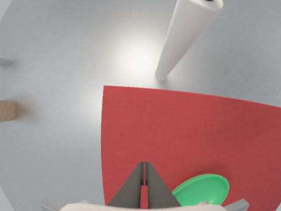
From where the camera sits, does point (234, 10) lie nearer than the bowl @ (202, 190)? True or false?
false
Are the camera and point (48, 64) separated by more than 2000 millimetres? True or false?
false
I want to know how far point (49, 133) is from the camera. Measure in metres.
0.966 metres
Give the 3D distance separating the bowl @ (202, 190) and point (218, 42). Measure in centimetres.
120.3 centimetres
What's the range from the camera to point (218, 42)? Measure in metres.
0.863 metres
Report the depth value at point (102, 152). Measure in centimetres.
17.0 centimetres
